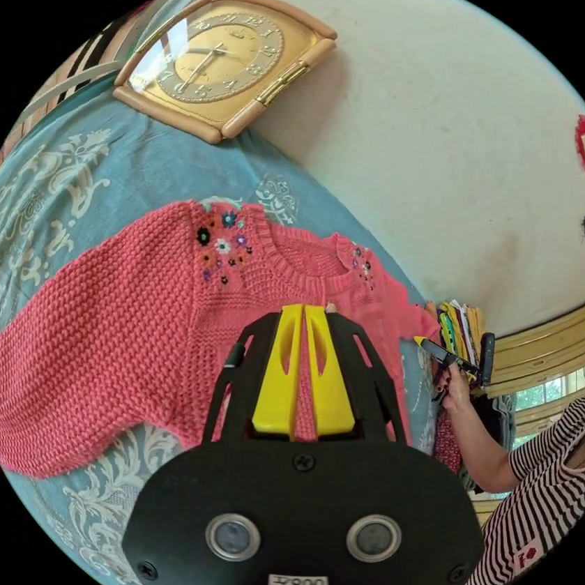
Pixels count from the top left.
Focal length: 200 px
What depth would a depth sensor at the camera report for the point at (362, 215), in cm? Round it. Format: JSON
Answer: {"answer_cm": 60}
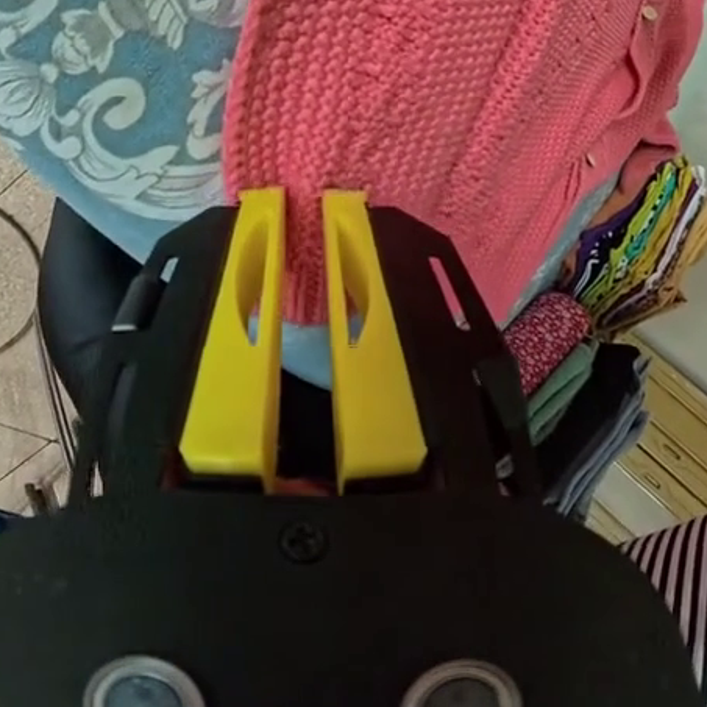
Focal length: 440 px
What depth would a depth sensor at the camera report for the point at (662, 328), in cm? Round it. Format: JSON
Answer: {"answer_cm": 165}
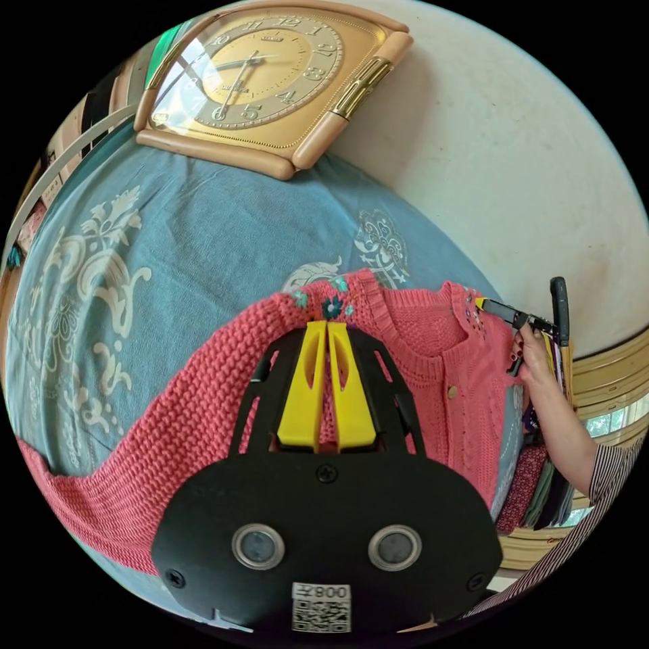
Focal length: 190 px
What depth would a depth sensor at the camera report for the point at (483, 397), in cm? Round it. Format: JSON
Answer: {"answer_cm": 29}
